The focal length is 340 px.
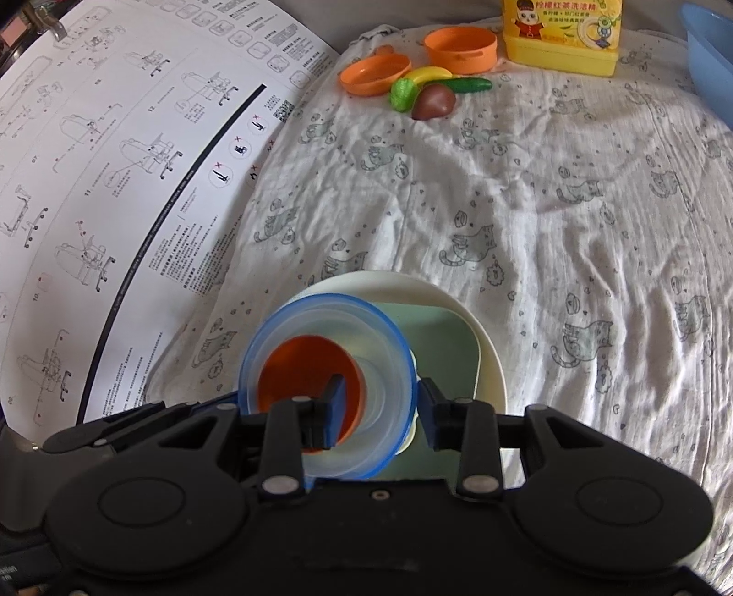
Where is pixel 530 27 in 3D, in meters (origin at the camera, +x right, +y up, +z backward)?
(0.174, 0.317, -0.267)

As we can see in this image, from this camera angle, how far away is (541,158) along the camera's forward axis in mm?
257

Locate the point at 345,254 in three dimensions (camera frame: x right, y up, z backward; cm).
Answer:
(-2.8, 3.9, -27.1)

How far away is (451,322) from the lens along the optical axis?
0.208m

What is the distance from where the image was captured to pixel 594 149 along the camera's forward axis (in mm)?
246

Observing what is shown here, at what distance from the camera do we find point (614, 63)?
0.262 metres

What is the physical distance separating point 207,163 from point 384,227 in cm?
26.0

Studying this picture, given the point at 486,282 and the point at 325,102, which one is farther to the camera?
the point at 325,102

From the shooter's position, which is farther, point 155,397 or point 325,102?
point 325,102

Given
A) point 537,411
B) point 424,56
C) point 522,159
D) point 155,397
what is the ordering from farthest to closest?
point 424,56, point 155,397, point 522,159, point 537,411

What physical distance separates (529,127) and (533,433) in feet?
0.985

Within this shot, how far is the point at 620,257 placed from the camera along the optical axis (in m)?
0.205

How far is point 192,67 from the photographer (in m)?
0.343

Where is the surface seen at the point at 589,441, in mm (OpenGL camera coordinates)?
(51, -34, -66)

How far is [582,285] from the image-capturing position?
0.207m

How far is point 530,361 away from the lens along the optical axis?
0.196 meters

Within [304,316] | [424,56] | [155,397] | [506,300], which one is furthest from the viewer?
[424,56]

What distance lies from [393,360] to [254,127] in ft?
1.322

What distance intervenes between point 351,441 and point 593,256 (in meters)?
0.205

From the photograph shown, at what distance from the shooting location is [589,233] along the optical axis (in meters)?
0.219

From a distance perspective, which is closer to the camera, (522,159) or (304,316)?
(304,316)

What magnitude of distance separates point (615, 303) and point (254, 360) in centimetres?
23.1

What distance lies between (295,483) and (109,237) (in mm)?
387
